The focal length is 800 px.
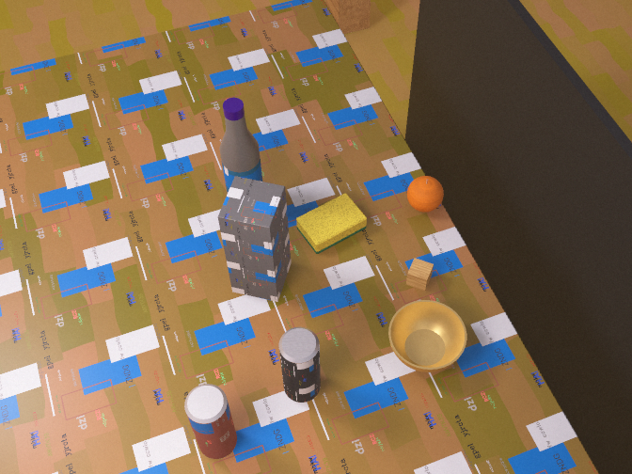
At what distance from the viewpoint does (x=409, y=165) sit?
4.582 feet

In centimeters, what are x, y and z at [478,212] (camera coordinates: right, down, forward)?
(37.3, -5.7, 183.8)

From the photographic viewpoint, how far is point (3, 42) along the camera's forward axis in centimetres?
247.8

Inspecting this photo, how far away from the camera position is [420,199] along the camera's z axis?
1299 millimetres

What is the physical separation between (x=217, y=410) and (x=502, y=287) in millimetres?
1002

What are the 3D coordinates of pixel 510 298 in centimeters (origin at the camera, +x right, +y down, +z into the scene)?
(44.1, 14.0, 181.0)

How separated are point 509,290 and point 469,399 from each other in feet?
2.296

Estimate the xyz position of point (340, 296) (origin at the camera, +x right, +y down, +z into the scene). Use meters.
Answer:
(0.039, 0.093, 1.247)

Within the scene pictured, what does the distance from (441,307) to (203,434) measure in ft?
1.288

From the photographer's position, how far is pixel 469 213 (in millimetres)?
1890

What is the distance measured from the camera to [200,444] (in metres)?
1.068

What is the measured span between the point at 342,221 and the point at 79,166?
1.558ft

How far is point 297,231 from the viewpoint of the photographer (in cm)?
131.9

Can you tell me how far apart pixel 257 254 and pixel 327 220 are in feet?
0.619

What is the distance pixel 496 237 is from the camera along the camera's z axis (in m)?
1.784

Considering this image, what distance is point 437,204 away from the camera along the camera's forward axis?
1309mm

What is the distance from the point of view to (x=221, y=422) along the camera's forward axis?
1014 millimetres
